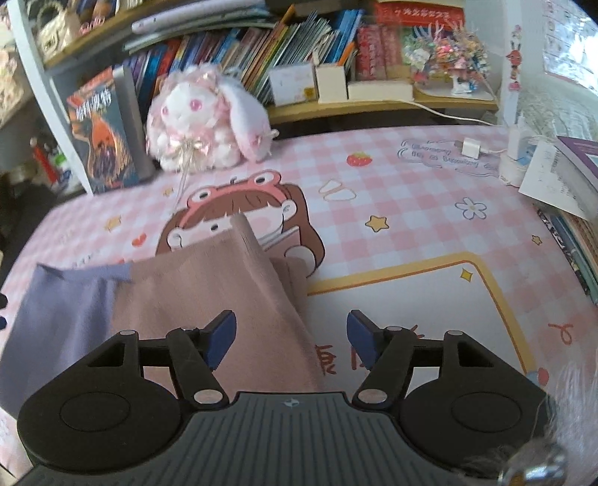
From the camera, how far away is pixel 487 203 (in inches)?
11.13

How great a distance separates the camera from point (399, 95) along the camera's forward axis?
1.418 ft

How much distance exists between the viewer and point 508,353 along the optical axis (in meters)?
0.166

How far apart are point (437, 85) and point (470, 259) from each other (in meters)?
0.416

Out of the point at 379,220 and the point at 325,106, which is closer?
the point at 379,220

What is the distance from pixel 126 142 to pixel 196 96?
16.5 cm

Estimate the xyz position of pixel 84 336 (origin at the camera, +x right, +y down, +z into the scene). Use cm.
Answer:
(-19.7, 8.4, 20.6)

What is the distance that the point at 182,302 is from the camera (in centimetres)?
22.9

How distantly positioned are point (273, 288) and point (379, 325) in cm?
9.3

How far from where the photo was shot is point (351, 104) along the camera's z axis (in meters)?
0.453

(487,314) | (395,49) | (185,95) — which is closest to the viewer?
(487,314)

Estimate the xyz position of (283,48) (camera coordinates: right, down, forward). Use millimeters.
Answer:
(-10, -378, 427)

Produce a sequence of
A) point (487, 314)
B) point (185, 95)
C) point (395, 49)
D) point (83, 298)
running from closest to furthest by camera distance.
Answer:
point (487, 314), point (83, 298), point (185, 95), point (395, 49)

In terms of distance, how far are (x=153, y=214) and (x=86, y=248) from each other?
0.137m

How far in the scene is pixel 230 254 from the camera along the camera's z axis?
0.766 ft

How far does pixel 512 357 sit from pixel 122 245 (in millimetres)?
476

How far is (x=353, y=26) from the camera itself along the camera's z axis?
0.388m

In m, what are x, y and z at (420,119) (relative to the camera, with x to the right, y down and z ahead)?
(0.255, -0.253, 0.457)

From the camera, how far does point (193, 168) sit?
16.63 inches

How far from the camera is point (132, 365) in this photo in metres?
0.063

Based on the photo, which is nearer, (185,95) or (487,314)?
(487,314)

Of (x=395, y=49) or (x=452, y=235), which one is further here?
(x=395, y=49)

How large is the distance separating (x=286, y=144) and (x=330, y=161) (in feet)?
0.338
